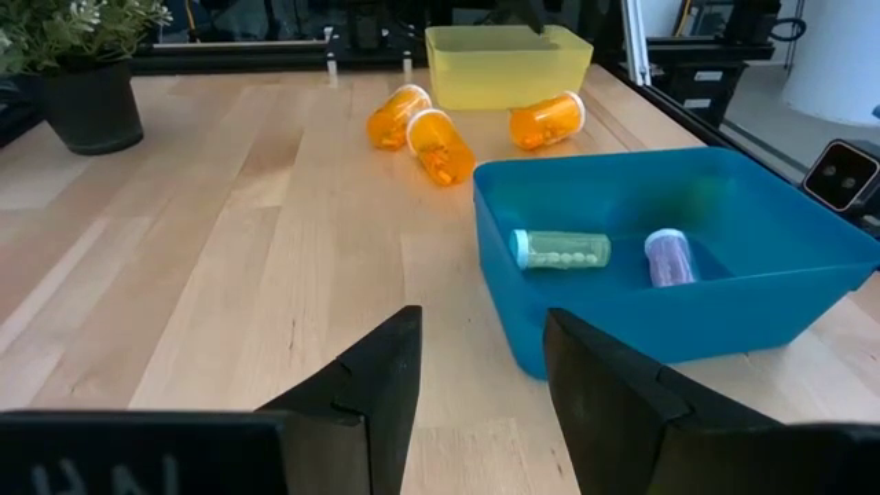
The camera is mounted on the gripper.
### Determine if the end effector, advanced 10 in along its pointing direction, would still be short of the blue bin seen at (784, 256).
no

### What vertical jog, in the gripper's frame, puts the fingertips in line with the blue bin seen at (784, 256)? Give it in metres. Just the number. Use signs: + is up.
-0.036

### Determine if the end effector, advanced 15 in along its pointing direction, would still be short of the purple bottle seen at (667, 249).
no

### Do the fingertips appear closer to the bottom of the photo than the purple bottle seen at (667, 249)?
yes

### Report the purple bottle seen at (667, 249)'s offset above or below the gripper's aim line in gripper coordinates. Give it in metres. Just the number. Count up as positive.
-0.039

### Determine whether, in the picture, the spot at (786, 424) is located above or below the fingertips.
below

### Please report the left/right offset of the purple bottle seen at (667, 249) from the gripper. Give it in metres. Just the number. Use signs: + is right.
+0.131

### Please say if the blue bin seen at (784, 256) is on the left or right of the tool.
right

